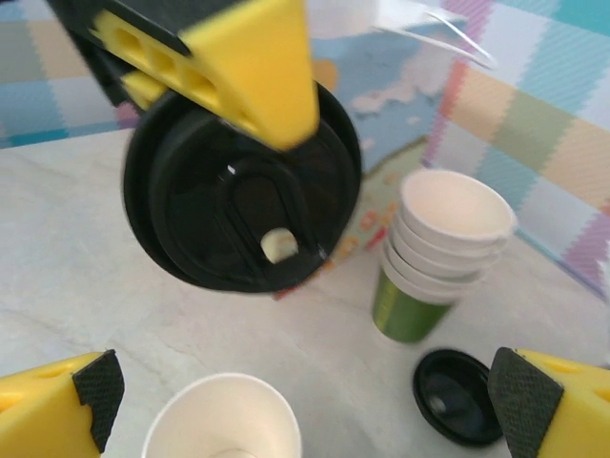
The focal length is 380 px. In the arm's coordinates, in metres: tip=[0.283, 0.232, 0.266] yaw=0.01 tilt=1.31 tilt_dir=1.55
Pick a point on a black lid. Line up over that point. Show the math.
Black lid: at (243, 200)
Where the gripper would land: below the picture
Offset right in the picture: about -0.022 m
Offset up in the picture: about 0.056 m
Picture right, in the arm's axes = (cos(yaw), sin(yaw)) = (cos(0.01), sin(0.01)) = (1.000, 0.010)
Picture up, in the arm's axes = (-sin(yaw), cos(yaw)) = (-0.010, 1.000)
Move = offset right * picture right + offset up * picture up = -0.022 * (1.000, 0.010) + 0.056 * (-0.010, 1.000) = (-0.023, 0.056) m
Target = tip + move = (0.283, 0.232) + (-0.023, 0.056) = (0.260, 0.288) m
Length of the move = sqrt((-0.023)^2 + 0.056^2) = 0.061 m
Lined up already (within 0.02 m)? 0.061 >= 0.02, so no
